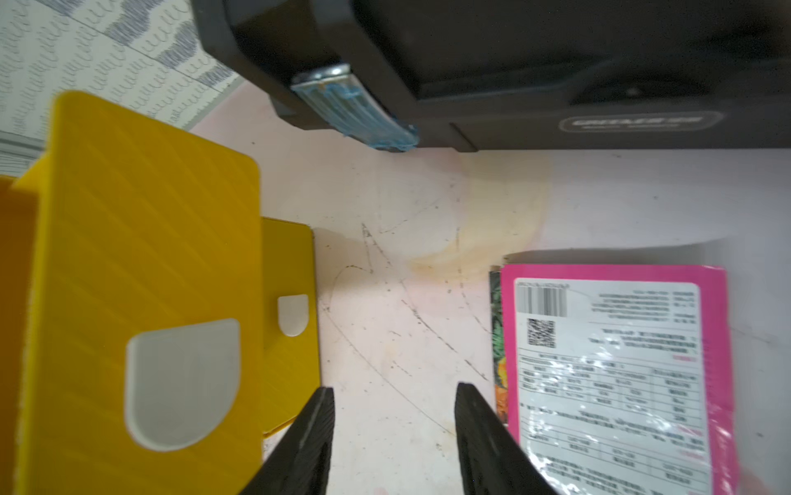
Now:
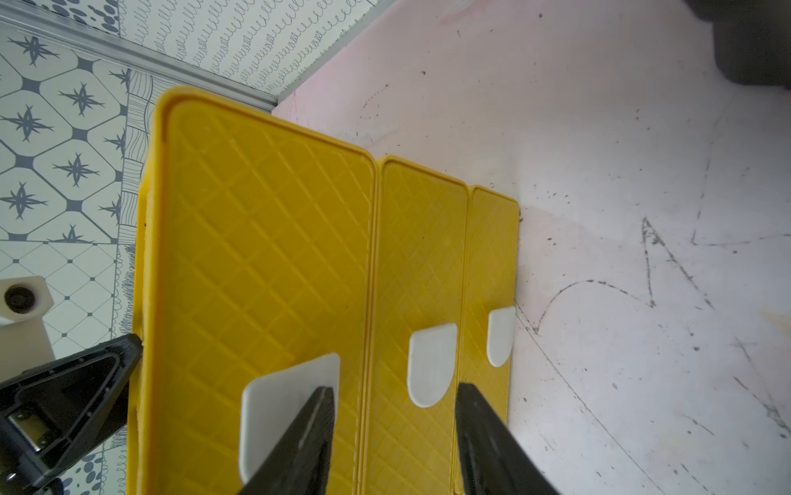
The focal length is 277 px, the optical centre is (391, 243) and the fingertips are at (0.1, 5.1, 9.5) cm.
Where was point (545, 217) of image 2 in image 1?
[324, 232]
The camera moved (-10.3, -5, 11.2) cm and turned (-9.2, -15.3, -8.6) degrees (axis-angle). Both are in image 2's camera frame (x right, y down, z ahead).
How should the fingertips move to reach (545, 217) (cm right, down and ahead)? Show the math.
Match in image 1: (324, 232)
Lens distortion: small
Corrected for the turn = (324, 232) rotated by (9.2, 15.3, 8.6) degrees = (404, 183)
Parallax in x = 404 - 545 = -141 px
Pixels from centre = 404 - 391 = 13 px
Depth = (focal length * move right - pixels from centre * move ahead) / parallax = (277 * (-10.3) - 13 * 11.2) / (-141) = (-2853.1 - 145.6) / (-141) = -2998.7 / (-141) = 21.3 cm
Right of the camera ~ 11.8 cm
Down from the camera ~ -1.8 cm
From the fingertips = (right, down, depth) - fingertips = (11.8, -1.8, 21.3) - (0.1, 5.1, 9.5) = (11.7, -6.9, 11.8) cm
If I closed now, would that point be between the fingertips? no
